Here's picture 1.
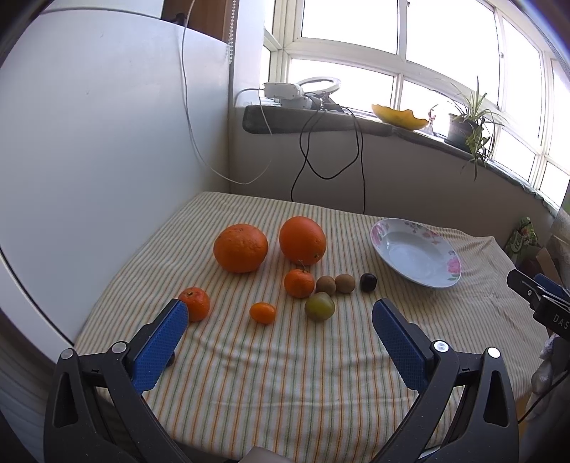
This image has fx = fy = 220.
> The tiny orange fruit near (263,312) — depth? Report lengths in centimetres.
22.2
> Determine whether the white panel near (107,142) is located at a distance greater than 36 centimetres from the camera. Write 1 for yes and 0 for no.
0
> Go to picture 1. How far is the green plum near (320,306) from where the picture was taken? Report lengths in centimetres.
22.2
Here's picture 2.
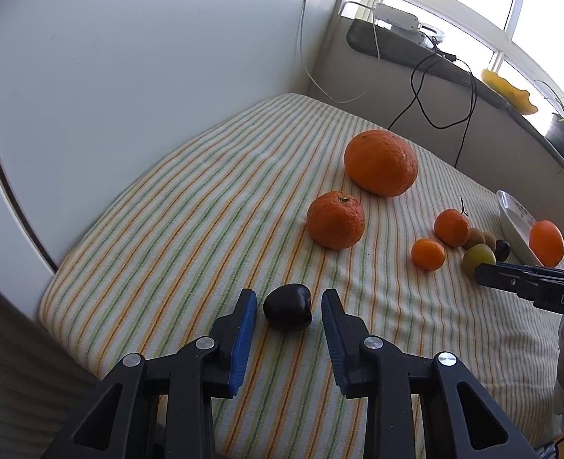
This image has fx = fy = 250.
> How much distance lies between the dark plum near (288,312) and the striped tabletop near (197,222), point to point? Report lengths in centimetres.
8.2
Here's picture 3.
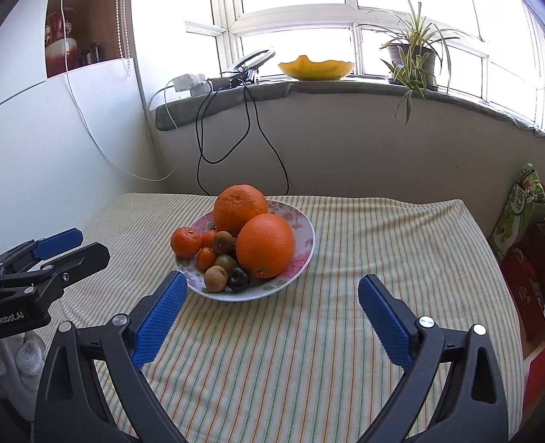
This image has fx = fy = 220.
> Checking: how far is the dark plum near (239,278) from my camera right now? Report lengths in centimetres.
21.1
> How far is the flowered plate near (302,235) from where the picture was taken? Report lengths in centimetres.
27.0
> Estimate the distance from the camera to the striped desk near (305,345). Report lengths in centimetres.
18.0
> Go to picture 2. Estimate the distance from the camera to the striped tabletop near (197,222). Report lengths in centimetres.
15.1
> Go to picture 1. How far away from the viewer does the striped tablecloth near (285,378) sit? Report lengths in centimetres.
17.6
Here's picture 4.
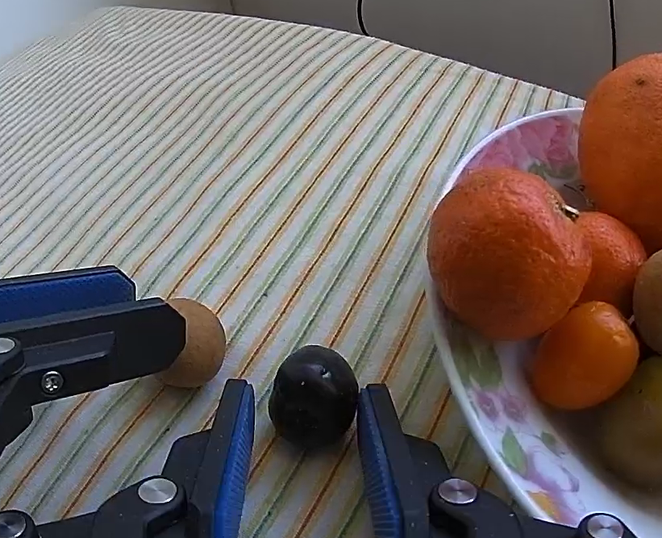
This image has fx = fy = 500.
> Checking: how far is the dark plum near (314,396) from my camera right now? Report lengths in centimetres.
11.5
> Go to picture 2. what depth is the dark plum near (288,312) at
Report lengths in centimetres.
10.9
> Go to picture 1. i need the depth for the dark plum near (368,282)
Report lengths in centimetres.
26.8
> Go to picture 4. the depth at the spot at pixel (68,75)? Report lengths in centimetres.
27.5
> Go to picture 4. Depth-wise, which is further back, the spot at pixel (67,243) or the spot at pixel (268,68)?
spot at pixel (268,68)
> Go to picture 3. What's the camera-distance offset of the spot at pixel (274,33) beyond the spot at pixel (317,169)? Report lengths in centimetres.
36.0
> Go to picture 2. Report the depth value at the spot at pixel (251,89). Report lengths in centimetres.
28.5
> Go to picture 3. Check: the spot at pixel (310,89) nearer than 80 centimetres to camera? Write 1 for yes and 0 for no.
1
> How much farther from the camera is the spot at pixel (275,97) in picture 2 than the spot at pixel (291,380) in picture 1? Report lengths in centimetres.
17.6
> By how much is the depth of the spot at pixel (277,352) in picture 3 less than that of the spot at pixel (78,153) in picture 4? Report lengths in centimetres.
3.9
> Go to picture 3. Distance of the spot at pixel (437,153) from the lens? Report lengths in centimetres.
41.3
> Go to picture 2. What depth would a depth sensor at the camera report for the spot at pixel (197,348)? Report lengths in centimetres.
7.6
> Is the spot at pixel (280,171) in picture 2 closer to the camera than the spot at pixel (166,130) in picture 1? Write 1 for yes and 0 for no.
1
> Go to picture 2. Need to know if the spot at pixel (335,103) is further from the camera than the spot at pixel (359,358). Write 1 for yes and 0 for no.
1
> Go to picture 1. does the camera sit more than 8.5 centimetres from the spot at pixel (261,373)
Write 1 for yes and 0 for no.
1
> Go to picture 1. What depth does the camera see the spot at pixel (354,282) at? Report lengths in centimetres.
26.7
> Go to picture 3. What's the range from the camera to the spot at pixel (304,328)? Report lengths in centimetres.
19.5
